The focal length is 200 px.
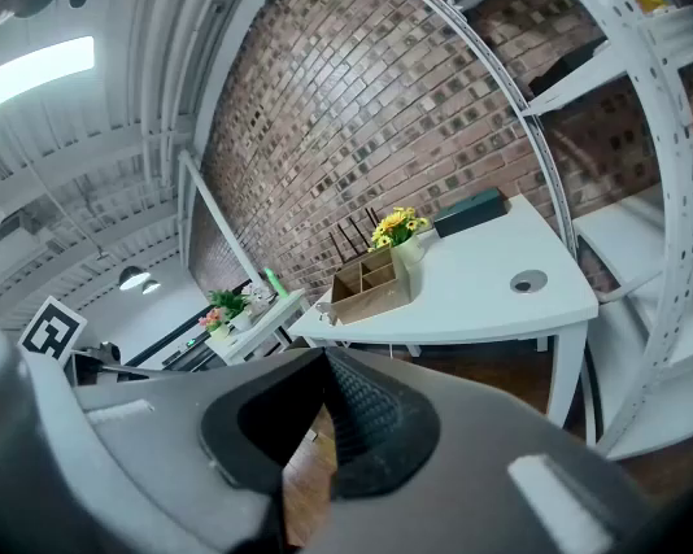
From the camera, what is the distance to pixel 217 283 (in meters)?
3.290

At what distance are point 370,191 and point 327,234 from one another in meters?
0.398

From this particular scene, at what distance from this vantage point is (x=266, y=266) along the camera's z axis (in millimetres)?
1800

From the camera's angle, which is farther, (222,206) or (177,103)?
(222,206)

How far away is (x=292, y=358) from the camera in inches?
3.83

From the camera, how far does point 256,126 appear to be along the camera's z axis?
95.6 cm

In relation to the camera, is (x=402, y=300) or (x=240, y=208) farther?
(x=240, y=208)

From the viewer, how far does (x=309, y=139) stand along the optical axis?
2.798 ft

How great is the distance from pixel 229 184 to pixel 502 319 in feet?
6.418

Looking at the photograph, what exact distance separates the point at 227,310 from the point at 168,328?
13.316 feet

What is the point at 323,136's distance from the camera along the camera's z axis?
80.8 cm

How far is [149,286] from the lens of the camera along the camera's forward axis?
3.087 m

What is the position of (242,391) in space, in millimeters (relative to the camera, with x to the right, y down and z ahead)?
(-37, 43, 63)

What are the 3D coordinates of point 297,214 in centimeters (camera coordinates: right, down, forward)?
(-31.4, -40.2, 120.2)

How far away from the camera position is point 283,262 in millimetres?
1596

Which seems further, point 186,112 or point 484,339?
point 186,112

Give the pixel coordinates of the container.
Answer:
[369, 288]

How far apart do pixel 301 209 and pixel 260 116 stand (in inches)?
25.99
